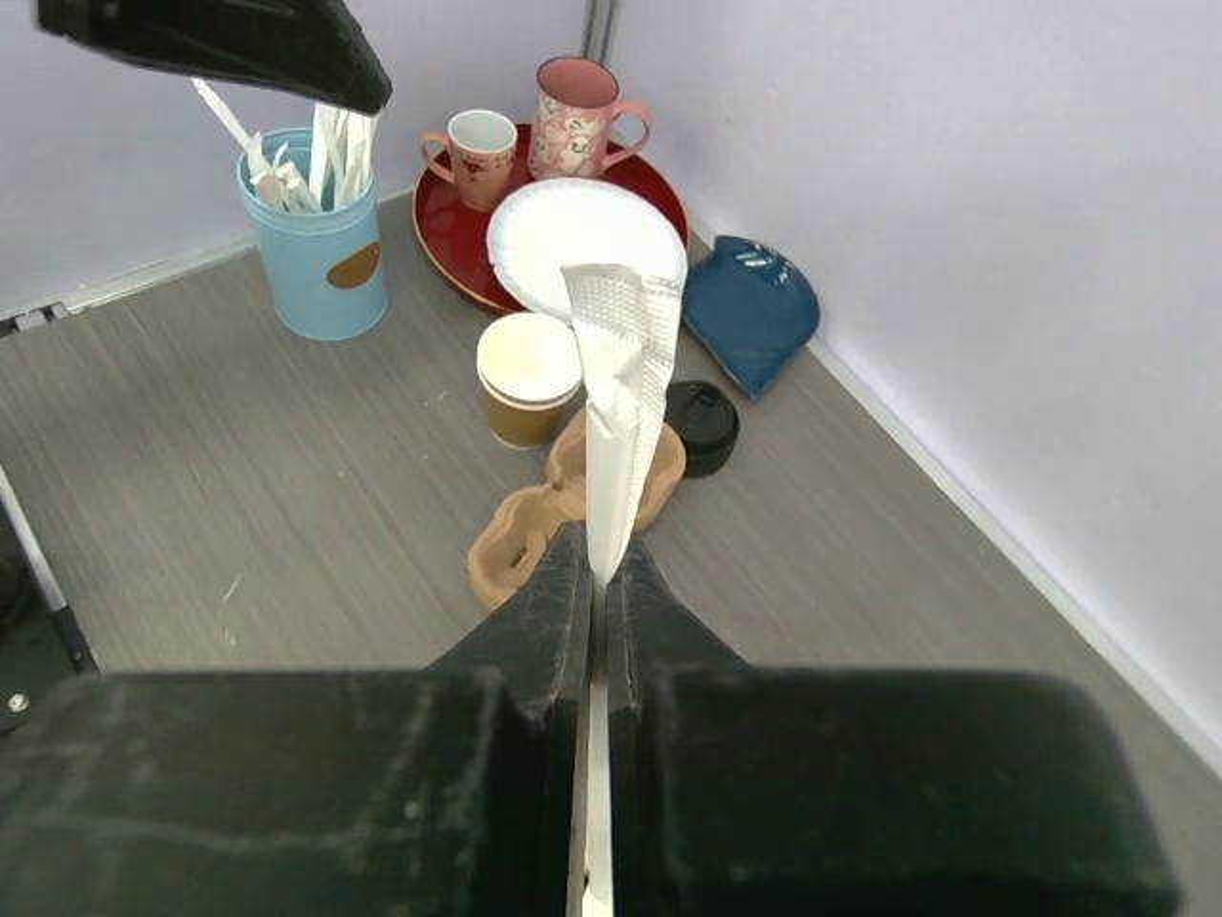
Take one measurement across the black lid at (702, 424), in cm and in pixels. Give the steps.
Physical size ≈ 8.9 cm
Edges: (702, 381), (702, 474)
Size in the image = 474 - 381 = 93 px
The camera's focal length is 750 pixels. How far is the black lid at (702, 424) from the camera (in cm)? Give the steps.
Depth = focal length * physical size / size in the image = 750 * 8.9 / 93 = 71.8 cm
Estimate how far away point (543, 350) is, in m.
0.62
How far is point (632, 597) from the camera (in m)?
0.10
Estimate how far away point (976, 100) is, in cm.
60.0
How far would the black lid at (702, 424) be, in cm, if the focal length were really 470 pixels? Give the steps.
Depth = focal length * physical size / size in the image = 470 * 8.9 / 93 = 45.0 cm
